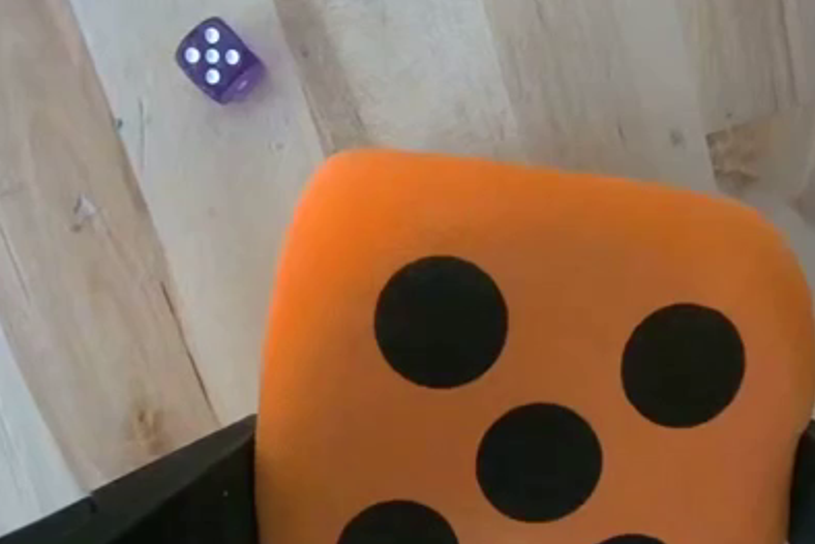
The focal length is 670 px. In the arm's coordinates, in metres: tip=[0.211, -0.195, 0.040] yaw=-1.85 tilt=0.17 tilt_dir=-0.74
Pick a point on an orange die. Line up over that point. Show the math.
Orange die: at (534, 468)
Spot straight below the gripper: (526, 437)
Offset right in the picture ~ -0.002 m
Offset up in the picture ~ 0.003 m
Picture right, in the arm's axes = (cos(yaw), sin(yaw)) = (cos(-1.85), sin(-1.85)) = (-0.276, -0.961)
Picture up, in the arm's axes = (-sin(yaw), cos(yaw)) = (0.961, -0.276)
Move = offset right * picture right + offset up * picture up = -0.002 * (-0.276, -0.961) + 0.003 * (0.961, -0.276) = (0.003, 0.001) m
New position = tip + move = (0.211, -0.195) + (0.003, 0.001) = (0.214, -0.194) m
Length of the move = sqrt(0.003**2 + 0.001**2) = 0.003 m
Lined up to begin with (within 0.02 m)? 0.003 < 0.02, so yes
